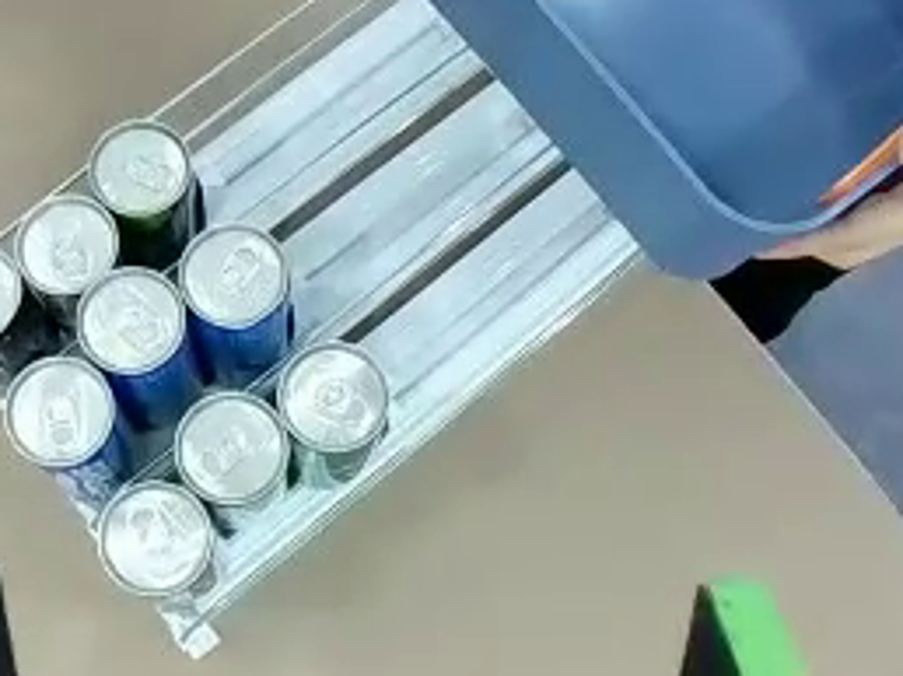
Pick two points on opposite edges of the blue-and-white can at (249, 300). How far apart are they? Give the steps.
Physical size ~ 4.6 cm
Edges: (194, 315), (289, 291)
Size in the image = sqrt((289 - 194)**2 + (315 - 291)**2) = 98 px
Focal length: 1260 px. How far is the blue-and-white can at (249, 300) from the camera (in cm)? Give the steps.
Depth = focal length * physical size / size in the image = 1260 * 4.6 / 98 = 59.1 cm
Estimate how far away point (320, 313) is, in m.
0.72
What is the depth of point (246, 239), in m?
0.59
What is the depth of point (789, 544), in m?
0.69
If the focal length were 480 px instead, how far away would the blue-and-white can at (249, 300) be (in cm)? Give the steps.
Depth = focal length * physical size / size in the image = 480 * 4.6 / 98 = 22.5 cm
